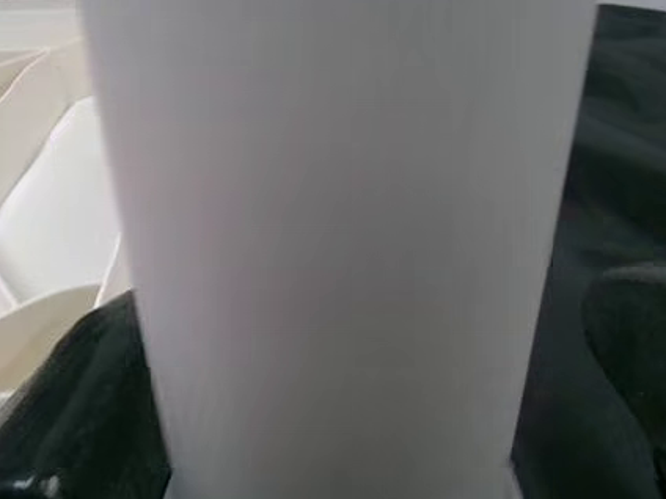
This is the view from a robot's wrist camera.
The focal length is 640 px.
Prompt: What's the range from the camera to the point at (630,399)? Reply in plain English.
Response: The range from the camera to the point at (630,399) is 8 centimetres.

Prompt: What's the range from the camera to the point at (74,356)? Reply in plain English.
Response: The range from the camera to the point at (74,356) is 7 centimetres.

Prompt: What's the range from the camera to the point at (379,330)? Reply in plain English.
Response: The range from the camera to the point at (379,330) is 5 centimetres.

